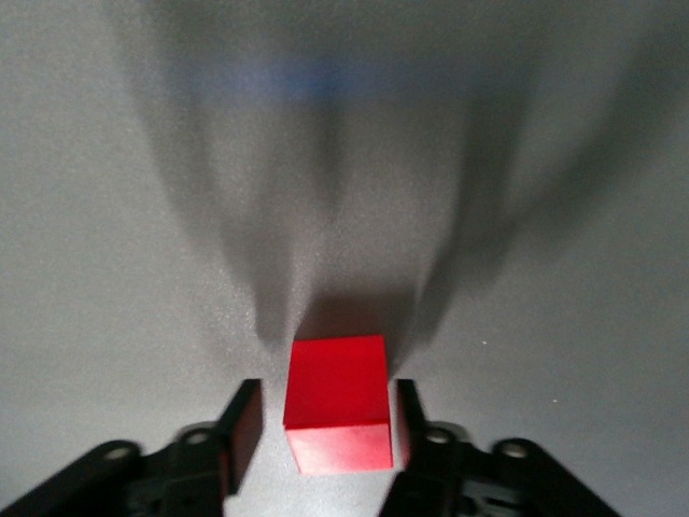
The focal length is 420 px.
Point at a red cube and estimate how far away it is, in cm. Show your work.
Pixel: (335, 403)
Endpoints: (331, 337), (340, 473)
Size in pixels = √((340 - 331)² + (473 - 337)²) = 136 px
True size ≈ 4.7 cm
Depth = focal length · true size / size in pixels = 420 · 4.7 / 136 = 14.5 cm
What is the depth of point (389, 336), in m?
0.16
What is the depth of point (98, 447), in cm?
10.8
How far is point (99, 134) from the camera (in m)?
0.11
